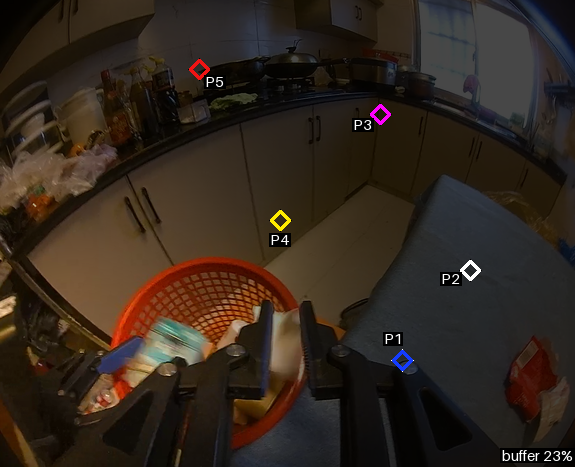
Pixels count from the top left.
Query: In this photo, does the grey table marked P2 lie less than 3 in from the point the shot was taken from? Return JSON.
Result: {"value": false}
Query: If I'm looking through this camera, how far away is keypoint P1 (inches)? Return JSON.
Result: {"value_in": 6.0}
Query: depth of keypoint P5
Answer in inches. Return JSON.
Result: {"value_in": 34.1}
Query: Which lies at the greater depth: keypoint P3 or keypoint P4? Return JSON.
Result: {"value": "keypoint P3"}
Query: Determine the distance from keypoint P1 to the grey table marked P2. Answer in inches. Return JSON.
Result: {"value_in": 6.6}
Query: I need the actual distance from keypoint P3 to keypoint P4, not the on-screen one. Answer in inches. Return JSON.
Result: {"value_in": 42.2}
